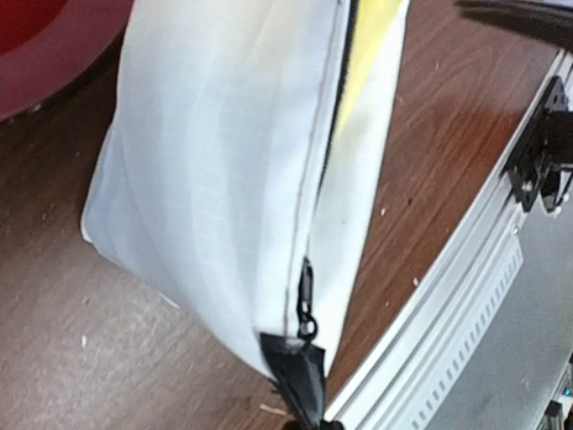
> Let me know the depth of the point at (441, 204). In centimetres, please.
30.7 cm.
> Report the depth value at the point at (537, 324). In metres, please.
0.464 m.
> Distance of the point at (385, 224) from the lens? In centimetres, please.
27.1 cm.
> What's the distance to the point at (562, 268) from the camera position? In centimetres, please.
50.4 cm.
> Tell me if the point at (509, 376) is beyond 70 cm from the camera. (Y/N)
N.
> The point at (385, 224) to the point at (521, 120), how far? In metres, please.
0.240 m.
